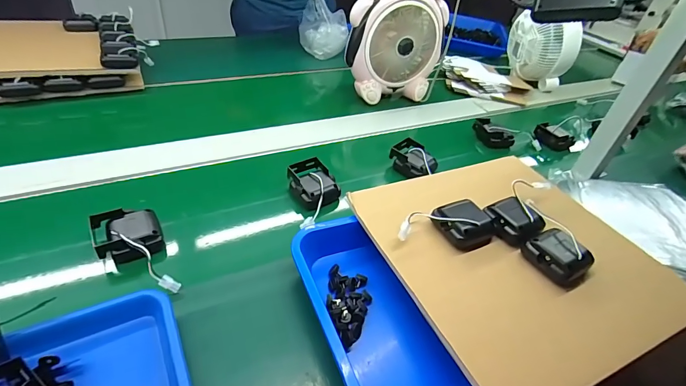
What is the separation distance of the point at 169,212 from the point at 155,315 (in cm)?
20.4

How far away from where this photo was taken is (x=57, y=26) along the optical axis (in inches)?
35.12

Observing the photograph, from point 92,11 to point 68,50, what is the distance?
1.621 meters

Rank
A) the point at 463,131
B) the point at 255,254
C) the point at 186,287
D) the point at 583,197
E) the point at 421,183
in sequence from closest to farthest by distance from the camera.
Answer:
the point at 186,287 < the point at 255,254 < the point at 421,183 < the point at 583,197 < the point at 463,131

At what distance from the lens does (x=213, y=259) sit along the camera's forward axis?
50.9 centimetres

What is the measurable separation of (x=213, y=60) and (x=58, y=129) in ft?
1.413

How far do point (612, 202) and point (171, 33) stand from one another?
7.169 feet

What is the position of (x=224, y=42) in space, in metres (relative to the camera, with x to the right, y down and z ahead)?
(-0.342, -0.433, 1.034)

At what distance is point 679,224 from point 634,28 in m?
1.295

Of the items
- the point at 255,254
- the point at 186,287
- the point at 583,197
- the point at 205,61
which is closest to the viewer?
the point at 186,287

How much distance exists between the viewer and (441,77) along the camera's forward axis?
3.525 ft

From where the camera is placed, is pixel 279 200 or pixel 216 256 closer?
pixel 216 256

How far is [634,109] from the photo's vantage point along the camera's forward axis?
0.689 metres

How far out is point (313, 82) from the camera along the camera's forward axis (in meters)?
1.167

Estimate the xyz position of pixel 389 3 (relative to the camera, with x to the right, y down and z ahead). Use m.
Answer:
(0.102, -0.421, 0.805)

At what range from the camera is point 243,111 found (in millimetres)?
1113

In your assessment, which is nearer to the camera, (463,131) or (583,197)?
(583,197)

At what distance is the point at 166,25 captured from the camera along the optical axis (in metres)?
1.996

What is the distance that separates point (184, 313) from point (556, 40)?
1142mm

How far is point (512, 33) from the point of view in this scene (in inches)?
45.36

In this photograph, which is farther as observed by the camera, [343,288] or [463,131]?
[463,131]

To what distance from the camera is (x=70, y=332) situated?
0.390m

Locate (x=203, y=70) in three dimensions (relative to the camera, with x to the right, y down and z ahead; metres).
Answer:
(-0.396, -0.347, 1.020)
